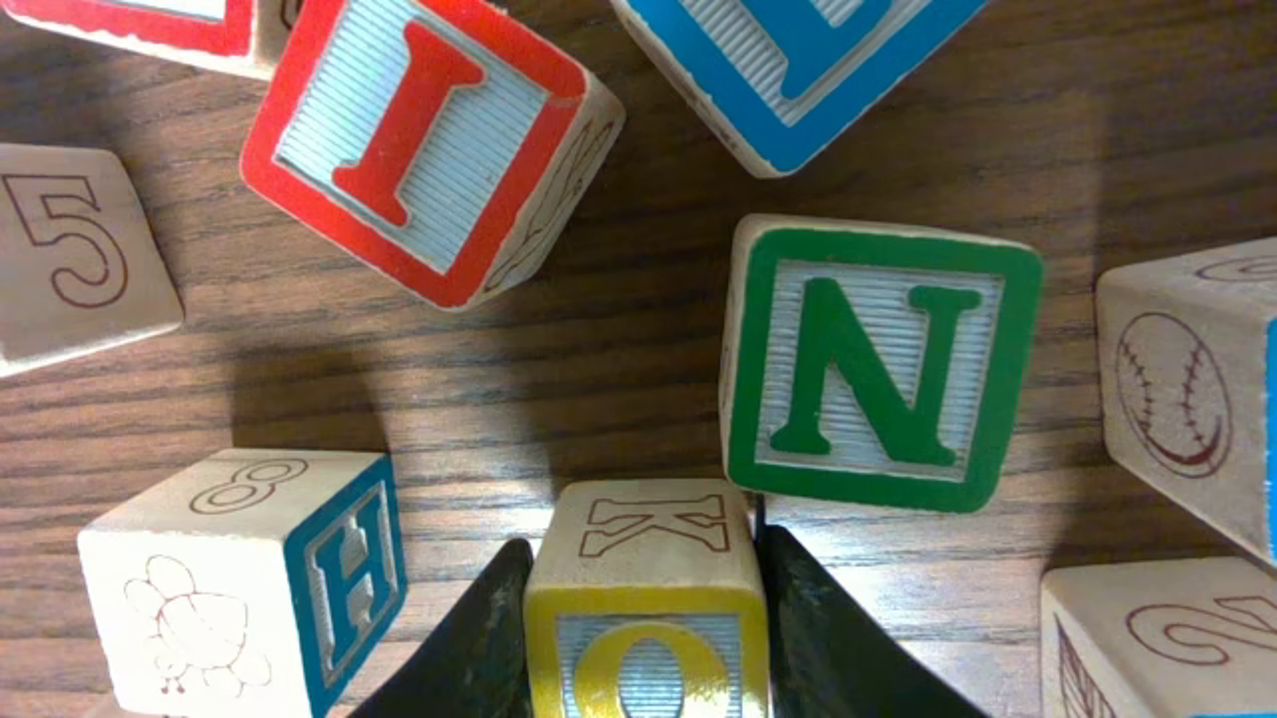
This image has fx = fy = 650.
Horizontal move in the image needed to bring the block @ (880,332) to the blue-lettered cube @ (246,579): left.
In image terms, the vertical direction the blue-lettered cube @ (246,579) must move to reach the block @ (880,332) is up.
